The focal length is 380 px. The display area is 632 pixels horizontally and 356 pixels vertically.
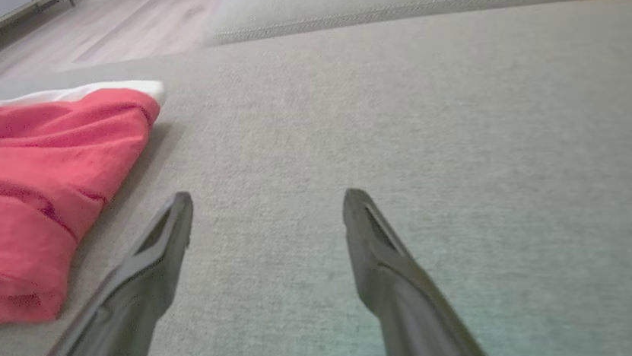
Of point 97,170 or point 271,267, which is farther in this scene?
point 97,170

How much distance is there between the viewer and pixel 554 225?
6.62 inches

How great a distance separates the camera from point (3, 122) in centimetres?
20.5

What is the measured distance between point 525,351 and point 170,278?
0.120 meters

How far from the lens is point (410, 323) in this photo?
72 mm

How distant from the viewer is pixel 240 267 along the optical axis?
165mm

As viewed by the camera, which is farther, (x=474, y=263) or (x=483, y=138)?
(x=483, y=138)

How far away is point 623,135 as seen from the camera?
0.204m

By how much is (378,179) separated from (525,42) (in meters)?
0.184

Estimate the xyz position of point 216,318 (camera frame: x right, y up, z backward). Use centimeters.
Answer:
(-4.1, -5.8, -15.0)

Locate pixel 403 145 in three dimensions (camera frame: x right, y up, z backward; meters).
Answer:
(0.046, 0.018, -0.211)

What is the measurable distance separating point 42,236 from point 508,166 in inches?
8.67

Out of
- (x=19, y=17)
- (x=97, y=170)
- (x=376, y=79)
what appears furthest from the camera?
(x=19, y=17)

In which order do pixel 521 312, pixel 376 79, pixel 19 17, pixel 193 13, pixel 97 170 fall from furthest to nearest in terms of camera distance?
pixel 19 17 → pixel 193 13 → pixel 376 79 → pixel 97 170 → pixel 521 312

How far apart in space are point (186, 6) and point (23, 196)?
215.2 centimetres

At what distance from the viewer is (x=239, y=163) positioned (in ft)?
0.704

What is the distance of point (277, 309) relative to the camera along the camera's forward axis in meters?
0.151

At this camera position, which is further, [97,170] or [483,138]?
[483,138]

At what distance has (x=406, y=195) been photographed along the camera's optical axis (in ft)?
0.609

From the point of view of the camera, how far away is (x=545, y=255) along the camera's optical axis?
15.9 cm

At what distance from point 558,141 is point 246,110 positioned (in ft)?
0.586

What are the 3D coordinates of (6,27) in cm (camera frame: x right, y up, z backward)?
(-212.5, 104.7, -226.3)

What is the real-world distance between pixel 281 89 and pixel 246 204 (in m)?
0.115
